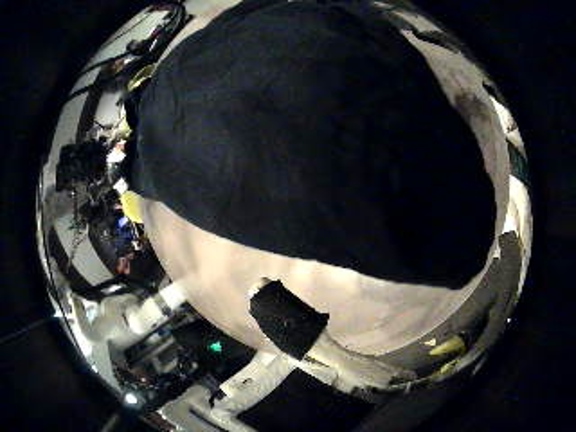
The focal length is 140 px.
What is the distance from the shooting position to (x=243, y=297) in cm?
15.4

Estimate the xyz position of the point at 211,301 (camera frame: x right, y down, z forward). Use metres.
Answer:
(-0.140, 0.174, 0.216)

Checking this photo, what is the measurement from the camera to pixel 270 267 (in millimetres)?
117

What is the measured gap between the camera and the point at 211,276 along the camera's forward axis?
0.177 m

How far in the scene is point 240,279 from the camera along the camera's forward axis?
5.67 inches

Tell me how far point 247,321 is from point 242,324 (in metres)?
0.033

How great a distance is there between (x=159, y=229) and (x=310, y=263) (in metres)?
0.359

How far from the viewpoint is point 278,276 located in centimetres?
11.6

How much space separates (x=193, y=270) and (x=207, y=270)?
2.49 inches

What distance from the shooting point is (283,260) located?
0.355 ft

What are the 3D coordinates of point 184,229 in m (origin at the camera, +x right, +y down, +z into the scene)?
(-0.150, 0.026, 0.177)

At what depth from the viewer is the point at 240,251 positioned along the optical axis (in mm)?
129

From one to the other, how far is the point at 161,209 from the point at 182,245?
9.5cm

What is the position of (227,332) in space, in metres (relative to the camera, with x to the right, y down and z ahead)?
(-0.138, 0.296, 0.249)

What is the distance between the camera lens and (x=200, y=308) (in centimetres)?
28.1

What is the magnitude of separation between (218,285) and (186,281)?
0.558 ft

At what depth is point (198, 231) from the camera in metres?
0.157

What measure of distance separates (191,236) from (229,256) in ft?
0.264
